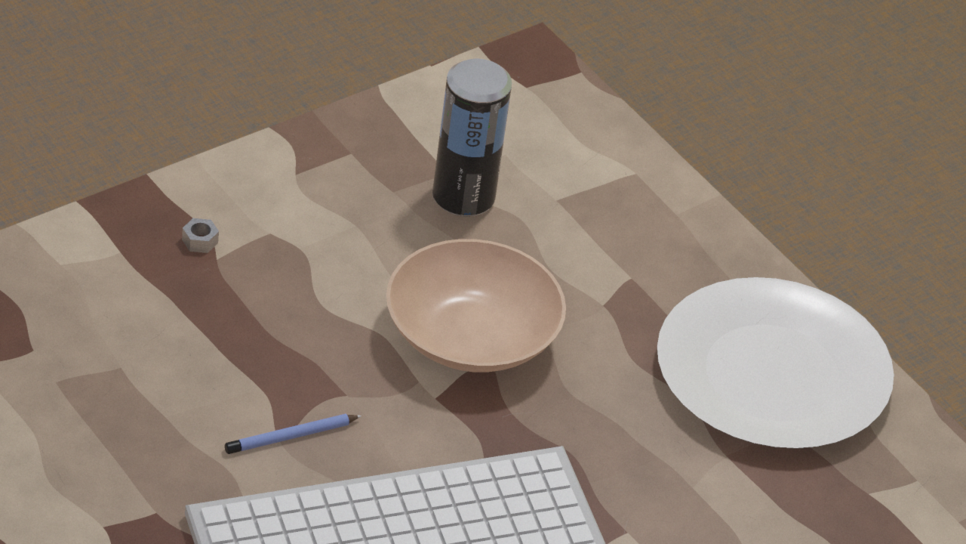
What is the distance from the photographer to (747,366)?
280.0cm

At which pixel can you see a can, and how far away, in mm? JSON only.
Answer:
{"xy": [472, 137], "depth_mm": 2833}

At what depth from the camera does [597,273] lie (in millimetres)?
2866

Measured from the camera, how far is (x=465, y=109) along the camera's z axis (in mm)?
2815

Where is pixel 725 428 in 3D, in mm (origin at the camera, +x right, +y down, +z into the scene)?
(190, 122, 2730)

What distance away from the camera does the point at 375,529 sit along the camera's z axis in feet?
8.577

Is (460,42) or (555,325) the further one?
(460,42)

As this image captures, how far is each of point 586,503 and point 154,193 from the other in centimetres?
48.0

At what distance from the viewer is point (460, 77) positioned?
2.820 meters

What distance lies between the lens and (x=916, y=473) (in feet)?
8.986

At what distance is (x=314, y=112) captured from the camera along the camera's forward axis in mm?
2973

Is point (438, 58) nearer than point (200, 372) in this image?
No

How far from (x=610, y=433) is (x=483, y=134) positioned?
27.6cm

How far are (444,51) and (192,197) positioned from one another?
1.573m

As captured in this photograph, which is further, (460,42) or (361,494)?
(460,42)

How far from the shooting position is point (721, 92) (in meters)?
4.425

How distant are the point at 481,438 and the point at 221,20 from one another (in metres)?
1.797

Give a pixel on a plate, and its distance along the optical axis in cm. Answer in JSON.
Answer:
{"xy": [775, 362], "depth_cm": 280.7}

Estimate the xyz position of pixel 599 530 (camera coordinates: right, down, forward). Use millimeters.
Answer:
(88, 196, 2643)
